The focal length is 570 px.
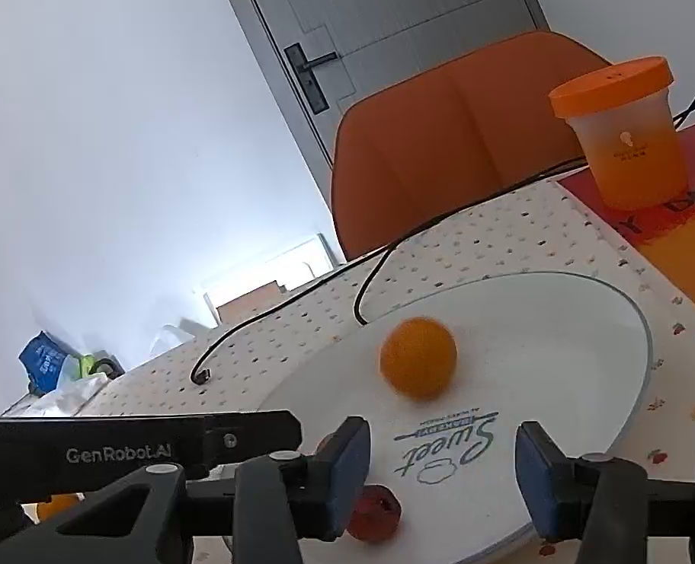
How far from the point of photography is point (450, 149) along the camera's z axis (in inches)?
31.86

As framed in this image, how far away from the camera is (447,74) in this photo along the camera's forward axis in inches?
32.69

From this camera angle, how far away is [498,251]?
0.460 metres

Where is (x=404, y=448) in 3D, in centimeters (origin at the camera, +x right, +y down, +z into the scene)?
(2.7, 8.2, 27.3)

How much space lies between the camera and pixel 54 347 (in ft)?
6.489

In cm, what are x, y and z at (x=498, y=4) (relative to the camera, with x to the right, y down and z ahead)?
(45.4, -89.5, 162.5)

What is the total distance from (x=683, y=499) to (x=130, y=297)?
82.80 inches

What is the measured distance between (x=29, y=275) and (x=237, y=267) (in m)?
0.872

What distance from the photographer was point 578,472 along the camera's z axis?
0.297 ft

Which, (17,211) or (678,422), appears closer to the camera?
(678,422)

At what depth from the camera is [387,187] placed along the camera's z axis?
31.27 inches

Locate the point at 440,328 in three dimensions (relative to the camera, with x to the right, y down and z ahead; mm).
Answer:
(49, 24, 297)

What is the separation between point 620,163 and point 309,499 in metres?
0.393

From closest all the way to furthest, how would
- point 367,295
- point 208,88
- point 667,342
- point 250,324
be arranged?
point 667,342, point 367,295, point 250,324, point 208,88

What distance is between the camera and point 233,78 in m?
1.747

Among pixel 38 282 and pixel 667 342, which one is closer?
pixel 667 342

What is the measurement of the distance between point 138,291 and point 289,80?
91.5cm

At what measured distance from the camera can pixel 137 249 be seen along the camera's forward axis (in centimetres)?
193.8

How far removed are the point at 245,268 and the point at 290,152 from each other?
1.388 feet

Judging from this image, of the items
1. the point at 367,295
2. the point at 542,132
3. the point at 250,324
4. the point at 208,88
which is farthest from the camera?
the point at 208,88

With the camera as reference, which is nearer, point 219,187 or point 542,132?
point 542,132

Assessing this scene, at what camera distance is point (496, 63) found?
0.795 metres

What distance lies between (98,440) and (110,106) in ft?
6.308
